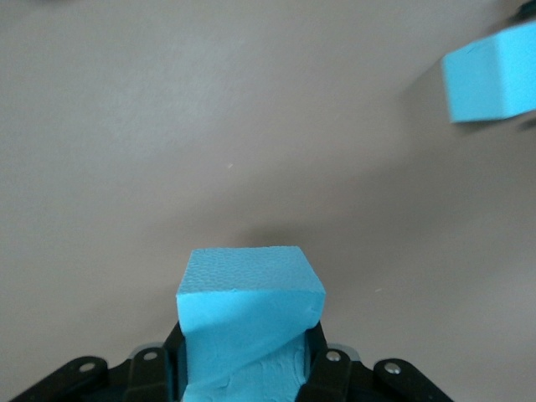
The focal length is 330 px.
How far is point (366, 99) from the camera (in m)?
0.279
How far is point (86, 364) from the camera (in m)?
0.106
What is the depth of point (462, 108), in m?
0.279
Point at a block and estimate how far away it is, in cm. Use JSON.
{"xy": [488, 74], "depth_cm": 24.1}
